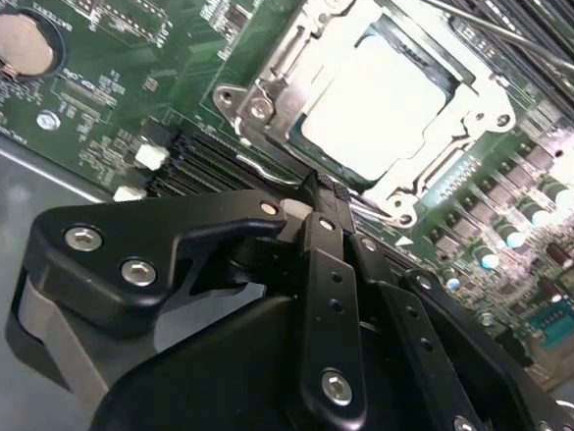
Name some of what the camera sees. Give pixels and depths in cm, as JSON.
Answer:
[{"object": "metal-framed socket", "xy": [265, 104], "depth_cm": 14.4}]

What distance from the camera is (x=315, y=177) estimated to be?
15.6 cm

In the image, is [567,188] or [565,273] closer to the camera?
[567,188]

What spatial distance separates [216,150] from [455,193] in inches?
4.18

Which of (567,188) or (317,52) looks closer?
(317,52)

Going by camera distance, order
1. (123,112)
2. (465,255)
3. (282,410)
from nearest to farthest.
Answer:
(282,410), (123,112), (465,255)

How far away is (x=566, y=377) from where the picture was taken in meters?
0.194

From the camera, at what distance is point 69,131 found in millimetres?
156

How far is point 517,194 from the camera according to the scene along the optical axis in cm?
17.2

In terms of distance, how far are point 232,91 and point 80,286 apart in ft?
0.329

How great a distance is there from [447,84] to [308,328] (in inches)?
4.47

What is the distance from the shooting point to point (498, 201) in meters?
0.167

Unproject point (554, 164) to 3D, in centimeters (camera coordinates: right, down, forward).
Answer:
(11.6, -2.2, 16.5)

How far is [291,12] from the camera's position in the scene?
0.135 metres

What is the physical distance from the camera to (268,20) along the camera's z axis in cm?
13.6

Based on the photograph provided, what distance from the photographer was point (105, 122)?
0.154 m

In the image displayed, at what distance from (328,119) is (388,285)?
70 mm

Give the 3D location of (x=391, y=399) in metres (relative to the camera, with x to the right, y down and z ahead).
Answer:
(0.020, 0.036, 0.075)
